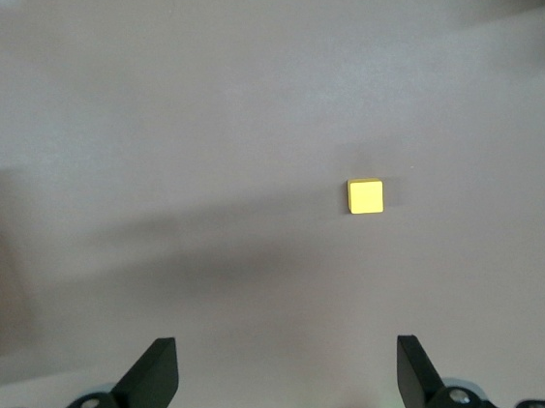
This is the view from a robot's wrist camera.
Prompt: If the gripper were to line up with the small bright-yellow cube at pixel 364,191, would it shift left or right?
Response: Right!

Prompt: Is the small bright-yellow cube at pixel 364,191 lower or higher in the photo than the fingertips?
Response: In the photo, the small bright-yellow cube at pixel 364,191 appears higher than the fingertips.

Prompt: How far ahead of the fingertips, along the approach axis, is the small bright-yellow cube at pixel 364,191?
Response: 42.7 centimeters in the pointing direction.

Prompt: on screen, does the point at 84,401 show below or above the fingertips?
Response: In the shot, the point at 84,401 is below the fingertips.

